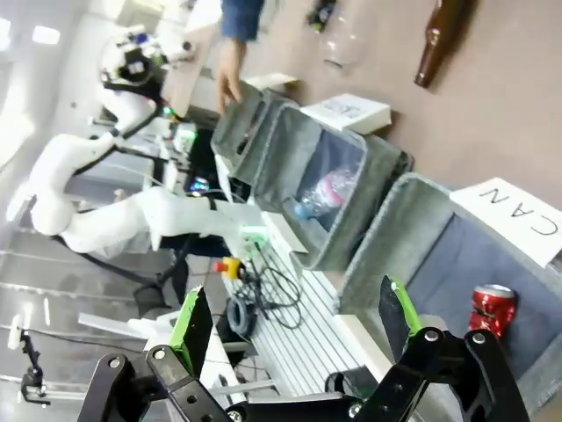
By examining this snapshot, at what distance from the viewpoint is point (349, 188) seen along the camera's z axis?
0.511 metres

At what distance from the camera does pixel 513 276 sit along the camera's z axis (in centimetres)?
30.1

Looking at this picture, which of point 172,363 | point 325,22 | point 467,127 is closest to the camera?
point 172,363

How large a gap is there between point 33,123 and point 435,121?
453.9cm

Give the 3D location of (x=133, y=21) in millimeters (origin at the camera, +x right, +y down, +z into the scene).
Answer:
(-2108, -2720, 3507)

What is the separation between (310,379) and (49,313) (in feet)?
11.133

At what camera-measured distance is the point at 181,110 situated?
1.822 m

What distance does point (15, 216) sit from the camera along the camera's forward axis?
3.099m

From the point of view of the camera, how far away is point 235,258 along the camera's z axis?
1.107 metres

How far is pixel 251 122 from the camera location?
0.885m

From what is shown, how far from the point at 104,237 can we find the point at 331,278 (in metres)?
0.638

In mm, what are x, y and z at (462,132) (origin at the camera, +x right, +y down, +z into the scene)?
(248, -118, 388)

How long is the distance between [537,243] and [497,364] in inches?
8.39

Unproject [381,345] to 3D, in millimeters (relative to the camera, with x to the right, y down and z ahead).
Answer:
(129, 172, 390)

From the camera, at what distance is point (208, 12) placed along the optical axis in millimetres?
1607

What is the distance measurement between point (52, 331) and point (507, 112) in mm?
3852

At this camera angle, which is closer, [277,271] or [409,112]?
[409,112]

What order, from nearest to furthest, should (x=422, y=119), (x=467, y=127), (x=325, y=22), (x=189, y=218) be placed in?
(x=467, y=127) → (x=422, y=119) → (x=325, y=22) → (x=189, y=218)

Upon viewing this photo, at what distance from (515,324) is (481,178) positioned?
19.0 cm

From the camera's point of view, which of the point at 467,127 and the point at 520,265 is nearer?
the point at 520,265

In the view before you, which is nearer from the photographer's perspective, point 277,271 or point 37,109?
point 277,271

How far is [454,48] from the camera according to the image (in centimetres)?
40.1

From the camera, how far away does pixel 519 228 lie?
23.9cm
